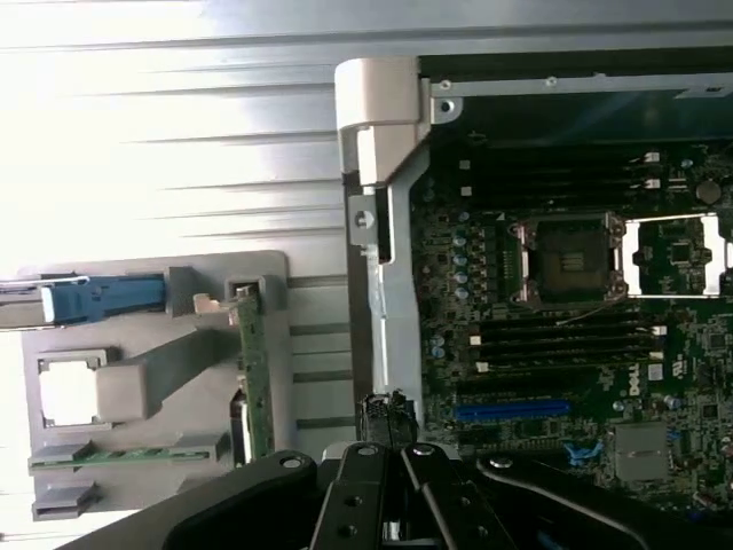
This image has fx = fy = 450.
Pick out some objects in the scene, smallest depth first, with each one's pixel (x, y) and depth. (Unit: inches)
- green expansion card: [254, 372], 12.1 in
- open computer chassis: [541, 248], 14.1 in
- green motherboard: [575, 304], 14.2 in

